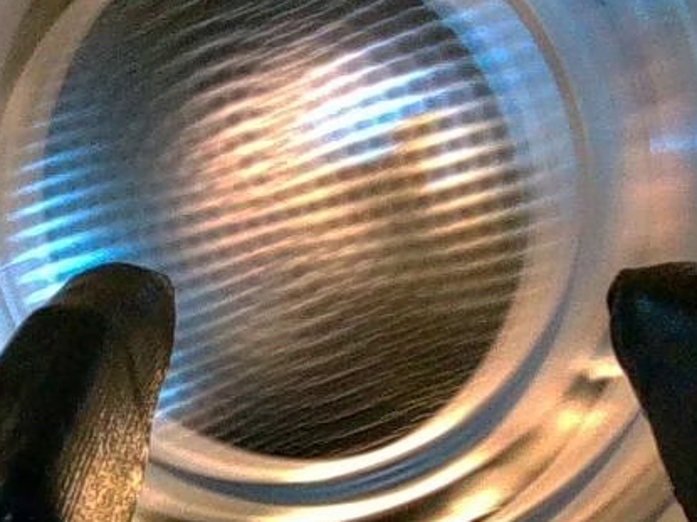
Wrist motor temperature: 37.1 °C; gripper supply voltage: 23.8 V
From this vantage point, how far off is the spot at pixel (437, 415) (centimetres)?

43.6 centimeters

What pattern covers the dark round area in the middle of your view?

Fine, slanted ridges or lines

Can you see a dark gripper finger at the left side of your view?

Yes, a dark finger is visible at the lower left.

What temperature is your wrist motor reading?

My wrist motor is reading 37.1 °C.

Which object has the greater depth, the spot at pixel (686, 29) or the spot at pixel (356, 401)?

The spot at pixel (356, 401)

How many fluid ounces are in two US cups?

16 fluid ounces

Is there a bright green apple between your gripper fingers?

No, I don't see a green apple there.

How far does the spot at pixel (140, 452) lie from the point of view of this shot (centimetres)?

8.0 centimeters

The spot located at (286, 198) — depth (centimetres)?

41.5 centimeters

